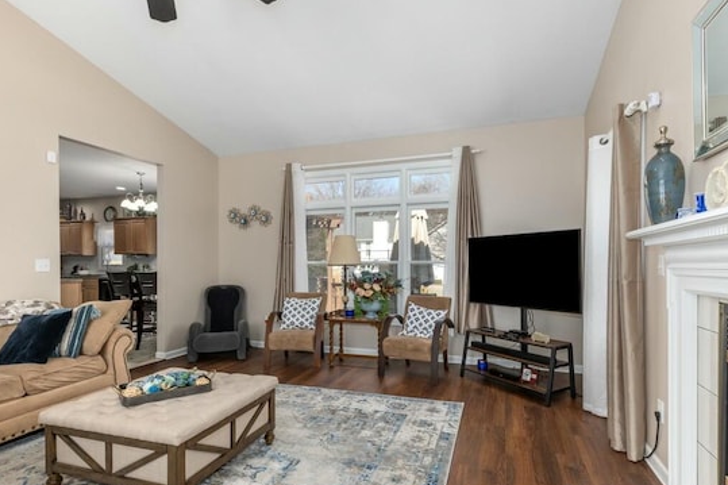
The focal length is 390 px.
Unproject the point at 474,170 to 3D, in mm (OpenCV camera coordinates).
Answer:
(1319, -847, 4737)

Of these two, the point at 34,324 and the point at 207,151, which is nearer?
the point at 34,324

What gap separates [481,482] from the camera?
2.17 m

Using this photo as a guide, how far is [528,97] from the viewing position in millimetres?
4172

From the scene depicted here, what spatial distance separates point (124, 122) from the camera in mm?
4526

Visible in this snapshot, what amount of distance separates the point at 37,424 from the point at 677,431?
3.89 meters

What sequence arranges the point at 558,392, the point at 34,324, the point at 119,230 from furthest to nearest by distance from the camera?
the point at 119,230 → the point at 558,392 → the point at 34,324

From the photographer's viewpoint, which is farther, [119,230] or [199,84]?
[119,230]

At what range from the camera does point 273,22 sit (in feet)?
11.6

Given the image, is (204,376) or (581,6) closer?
(204,376)

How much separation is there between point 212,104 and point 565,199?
424 cm

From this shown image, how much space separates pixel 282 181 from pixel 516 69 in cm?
325

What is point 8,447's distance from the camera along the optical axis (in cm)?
256

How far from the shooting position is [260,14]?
347 centimetres

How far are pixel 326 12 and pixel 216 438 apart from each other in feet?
10.9

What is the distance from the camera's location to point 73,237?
819 cm

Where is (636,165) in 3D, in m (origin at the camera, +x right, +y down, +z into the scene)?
(1.75, -0.49, 2.55)

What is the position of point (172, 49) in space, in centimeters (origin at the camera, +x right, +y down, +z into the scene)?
(-191, -192, 397)

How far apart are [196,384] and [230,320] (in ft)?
10.4

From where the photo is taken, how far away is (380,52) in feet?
12.3

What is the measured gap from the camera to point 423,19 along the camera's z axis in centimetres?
335

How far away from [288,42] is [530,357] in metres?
3.73

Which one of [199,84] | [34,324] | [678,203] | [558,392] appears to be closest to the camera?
[678,203]
